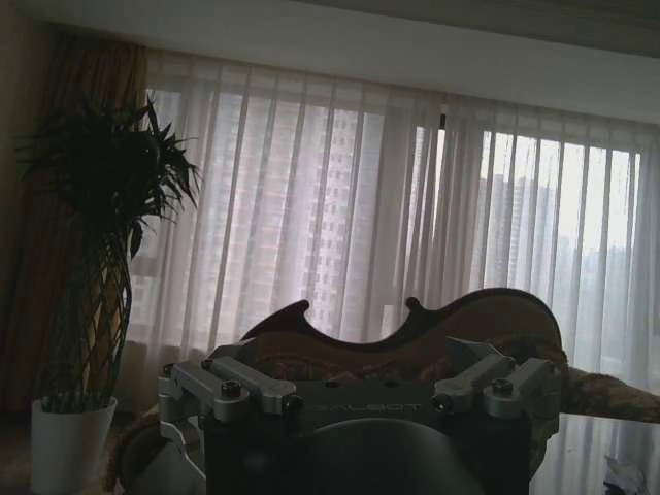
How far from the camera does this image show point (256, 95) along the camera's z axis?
266.7cm

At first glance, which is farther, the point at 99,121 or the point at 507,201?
the point at 507,201

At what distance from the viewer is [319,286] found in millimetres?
2623

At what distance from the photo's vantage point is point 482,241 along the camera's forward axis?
2750mm

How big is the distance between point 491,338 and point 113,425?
86.12 inches

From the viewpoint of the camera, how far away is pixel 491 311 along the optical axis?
2.039m

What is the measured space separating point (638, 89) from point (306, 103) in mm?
1915

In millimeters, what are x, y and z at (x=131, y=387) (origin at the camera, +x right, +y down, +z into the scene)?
(-1262, 850, 2535)

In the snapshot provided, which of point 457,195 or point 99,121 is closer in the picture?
point 99,121

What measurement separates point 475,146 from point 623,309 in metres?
1.519

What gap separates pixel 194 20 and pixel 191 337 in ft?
5.921

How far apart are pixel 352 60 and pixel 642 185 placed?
2.246 meters

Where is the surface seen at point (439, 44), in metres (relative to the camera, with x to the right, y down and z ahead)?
(0.541, -1.042, 2.031)

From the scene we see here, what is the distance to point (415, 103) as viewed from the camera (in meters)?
2.753

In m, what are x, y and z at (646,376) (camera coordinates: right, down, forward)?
(2.151, 0.858, 2.764)

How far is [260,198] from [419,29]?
133.2cm

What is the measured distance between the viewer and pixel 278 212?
2.630 metres

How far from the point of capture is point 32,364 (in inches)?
90.91

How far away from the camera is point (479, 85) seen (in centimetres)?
243.6

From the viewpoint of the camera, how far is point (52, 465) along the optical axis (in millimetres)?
1654

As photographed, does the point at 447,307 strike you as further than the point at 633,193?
No
